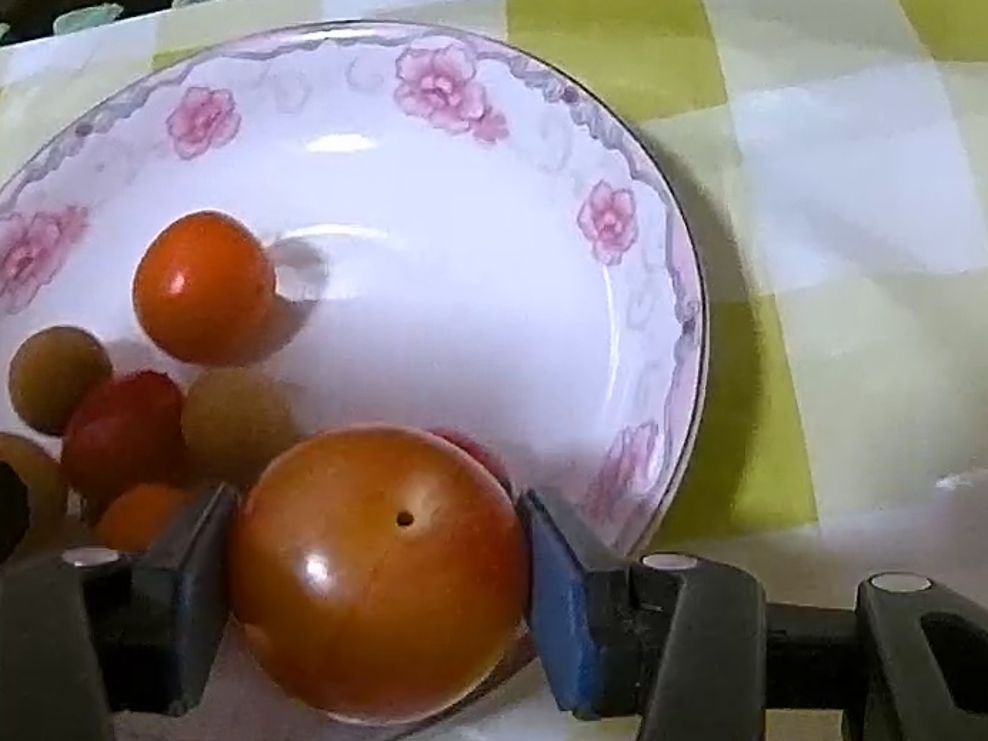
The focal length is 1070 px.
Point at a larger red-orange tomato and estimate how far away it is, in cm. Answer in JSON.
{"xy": [380, 556], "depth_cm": 12.0}
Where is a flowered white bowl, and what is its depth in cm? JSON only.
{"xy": [484, 253], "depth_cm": 25.0}
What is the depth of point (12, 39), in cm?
36.3
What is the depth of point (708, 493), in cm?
21.2
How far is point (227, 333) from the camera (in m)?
0.239
